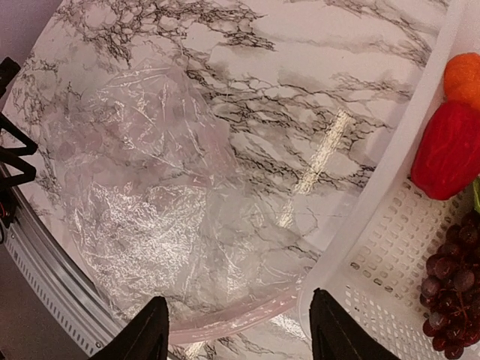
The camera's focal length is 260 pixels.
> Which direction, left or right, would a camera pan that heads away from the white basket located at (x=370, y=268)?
Left
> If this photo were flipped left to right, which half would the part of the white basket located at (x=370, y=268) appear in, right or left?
Left
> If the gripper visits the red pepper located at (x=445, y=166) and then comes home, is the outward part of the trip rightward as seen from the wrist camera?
Yes
